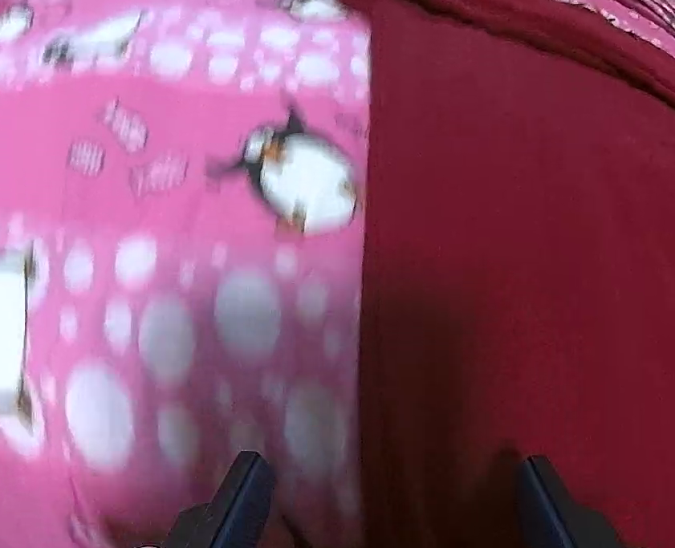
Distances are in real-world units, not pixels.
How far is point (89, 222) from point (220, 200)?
4.3 cm.

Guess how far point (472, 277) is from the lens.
14.6 cm.

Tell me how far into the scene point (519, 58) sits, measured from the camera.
22.3 cm.

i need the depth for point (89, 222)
14.2 cm.

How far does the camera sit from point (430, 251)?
14.9 cm.

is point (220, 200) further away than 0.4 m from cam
Nope.

